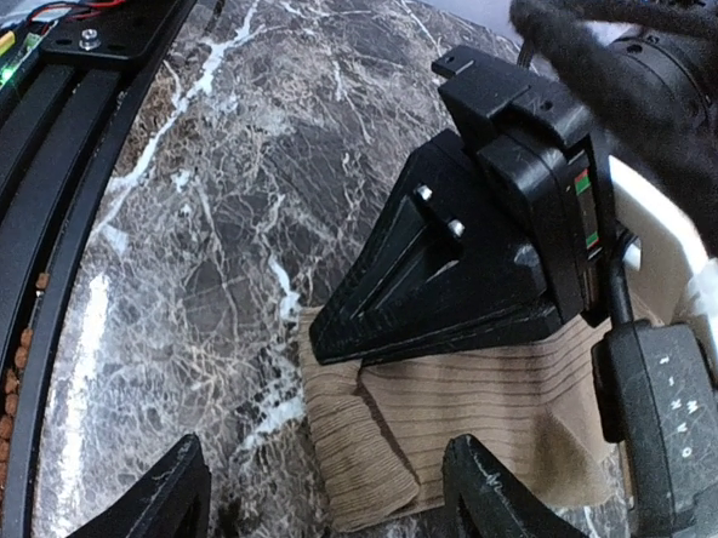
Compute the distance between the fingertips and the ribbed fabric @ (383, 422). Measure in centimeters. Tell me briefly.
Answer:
It measures 4.9 centimetres.
